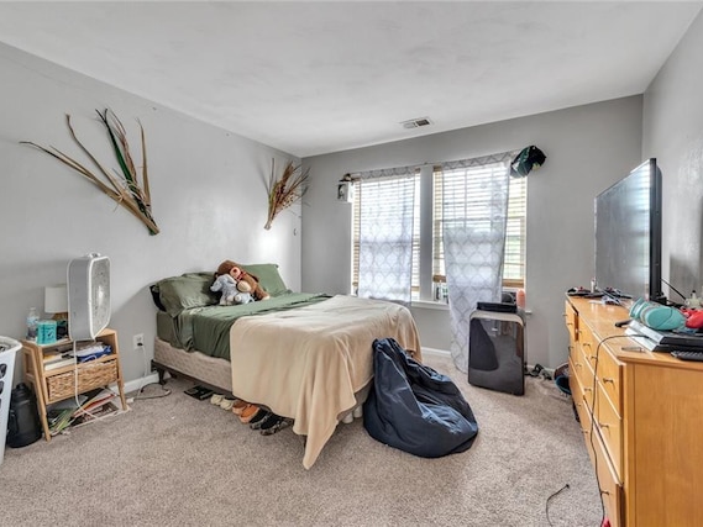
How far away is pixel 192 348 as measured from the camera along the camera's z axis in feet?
8.56

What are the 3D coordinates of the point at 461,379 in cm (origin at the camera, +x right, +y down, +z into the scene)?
(104, 110, 301)

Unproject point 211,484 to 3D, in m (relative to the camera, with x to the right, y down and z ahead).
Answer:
(-0.72, 1.15, 1.65)

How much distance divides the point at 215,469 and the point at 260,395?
0.47 meters

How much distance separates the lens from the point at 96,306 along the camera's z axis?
2.19m

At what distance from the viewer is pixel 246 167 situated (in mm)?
3774

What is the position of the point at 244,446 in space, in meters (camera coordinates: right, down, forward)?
(-0.67, 1.13, 1.97)

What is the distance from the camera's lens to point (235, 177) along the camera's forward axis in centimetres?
365

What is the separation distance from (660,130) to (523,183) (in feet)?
3.44

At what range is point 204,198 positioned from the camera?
11.0ft

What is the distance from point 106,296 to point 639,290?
3239mm

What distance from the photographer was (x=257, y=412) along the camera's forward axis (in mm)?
2308

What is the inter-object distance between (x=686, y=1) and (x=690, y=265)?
1.39m

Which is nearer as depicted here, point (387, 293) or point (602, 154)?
point (602, 154)

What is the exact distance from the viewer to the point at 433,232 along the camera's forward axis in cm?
368

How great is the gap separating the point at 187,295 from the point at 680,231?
3.58 metres

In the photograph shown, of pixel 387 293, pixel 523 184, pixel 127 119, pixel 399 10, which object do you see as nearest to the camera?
pixel 399 10

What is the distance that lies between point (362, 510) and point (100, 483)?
4.48 ft

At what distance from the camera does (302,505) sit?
1.51 m

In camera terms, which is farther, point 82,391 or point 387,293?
point 387,293

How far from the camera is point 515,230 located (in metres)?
3.23

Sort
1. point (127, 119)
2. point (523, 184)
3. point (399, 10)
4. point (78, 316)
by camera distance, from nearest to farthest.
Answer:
point (399, 10) < point (78, 316) < point (127, 119) < point (523, 184)

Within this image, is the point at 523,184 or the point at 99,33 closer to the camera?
the point at 99,33
